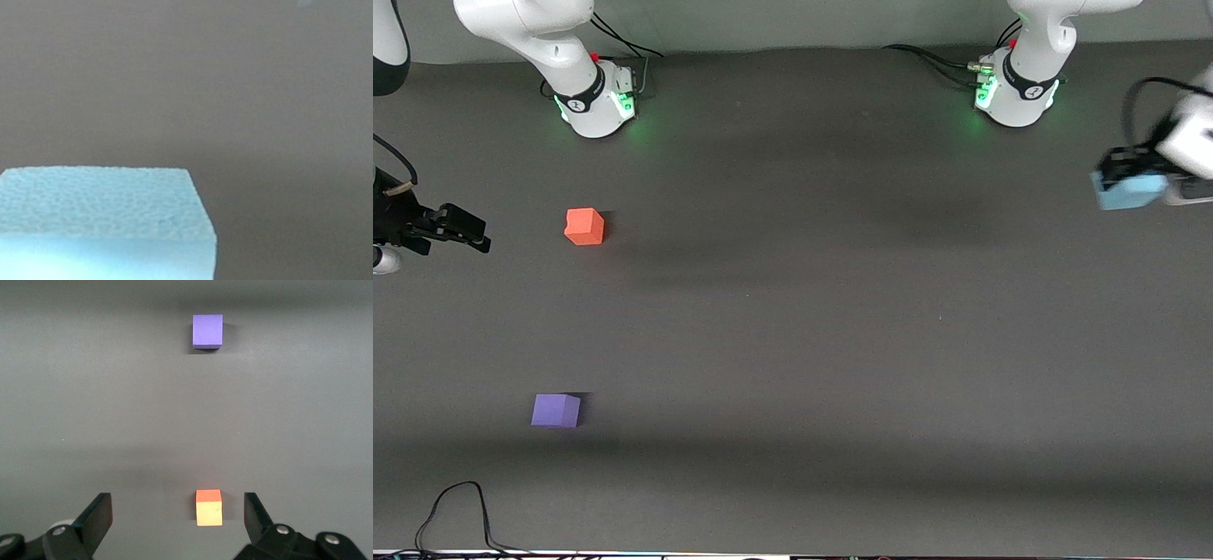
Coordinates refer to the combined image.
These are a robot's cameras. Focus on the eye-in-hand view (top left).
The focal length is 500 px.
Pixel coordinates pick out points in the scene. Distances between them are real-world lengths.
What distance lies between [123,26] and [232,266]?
0.963ft

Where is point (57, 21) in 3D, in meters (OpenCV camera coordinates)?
(-0.129, -0.119, 0.483)

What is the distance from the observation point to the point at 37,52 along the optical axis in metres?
0.490

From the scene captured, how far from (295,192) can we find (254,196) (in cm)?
4.5

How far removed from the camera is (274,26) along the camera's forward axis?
0.506 m

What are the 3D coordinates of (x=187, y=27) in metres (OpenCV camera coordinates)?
(0.000, -0.113, 0.498)

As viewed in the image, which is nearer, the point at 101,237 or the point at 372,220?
the point at 101,237

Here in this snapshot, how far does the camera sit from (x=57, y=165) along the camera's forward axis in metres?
0.526

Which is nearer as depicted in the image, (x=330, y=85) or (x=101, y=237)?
(x=101, y=237)

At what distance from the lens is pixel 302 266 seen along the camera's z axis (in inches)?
23.12

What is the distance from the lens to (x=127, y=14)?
48.8cm

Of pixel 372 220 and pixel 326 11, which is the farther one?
pixel 372 220

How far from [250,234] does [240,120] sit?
0.132 m

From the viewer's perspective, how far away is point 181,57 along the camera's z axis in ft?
1.659

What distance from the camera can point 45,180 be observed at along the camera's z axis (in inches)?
5.65

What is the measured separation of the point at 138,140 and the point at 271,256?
20.2 cm

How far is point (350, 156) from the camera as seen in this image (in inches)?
21.80
